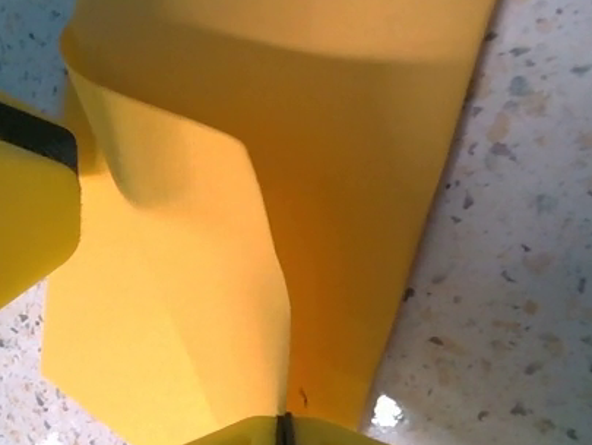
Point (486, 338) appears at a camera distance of nine centimetres.
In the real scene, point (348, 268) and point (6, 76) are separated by eleven centimetres, point to point.
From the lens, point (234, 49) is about eleven centimetres away.
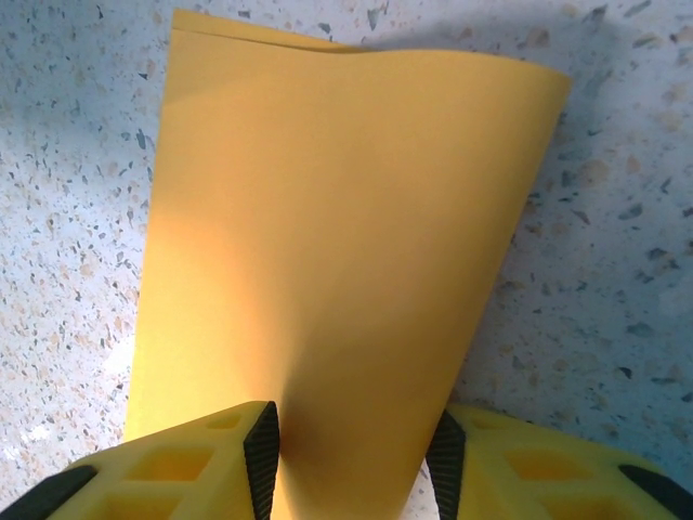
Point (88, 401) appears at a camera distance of fifteen centimetres.
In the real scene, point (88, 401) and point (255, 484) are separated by ten centimetres, point to point.
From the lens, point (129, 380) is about fourteen centimetres away.
